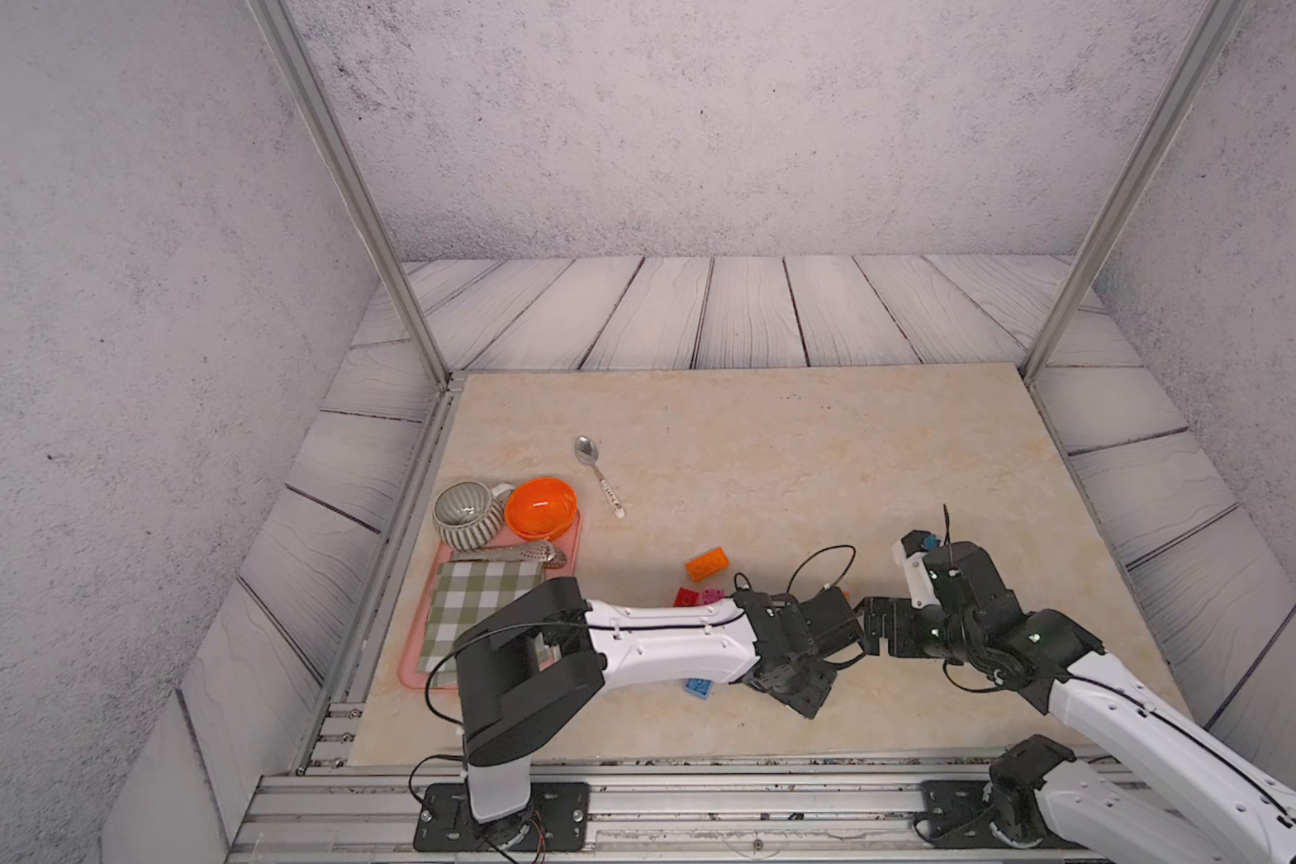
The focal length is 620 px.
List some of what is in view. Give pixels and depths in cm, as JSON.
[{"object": "grey ribbed cup", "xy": [468, 514], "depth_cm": 101.5}, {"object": "orange plastic bowl", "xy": [539, 509], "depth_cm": 99.9}]
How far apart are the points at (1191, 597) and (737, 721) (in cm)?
66.0
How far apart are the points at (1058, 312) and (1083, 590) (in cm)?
50.1
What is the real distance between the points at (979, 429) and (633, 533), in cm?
65.8
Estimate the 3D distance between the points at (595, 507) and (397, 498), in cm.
37.1
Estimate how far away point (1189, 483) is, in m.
0.880
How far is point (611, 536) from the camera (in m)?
1.007
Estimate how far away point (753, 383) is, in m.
1.231
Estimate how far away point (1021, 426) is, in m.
1.154
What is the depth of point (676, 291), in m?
1.135
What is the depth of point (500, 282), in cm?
112.2
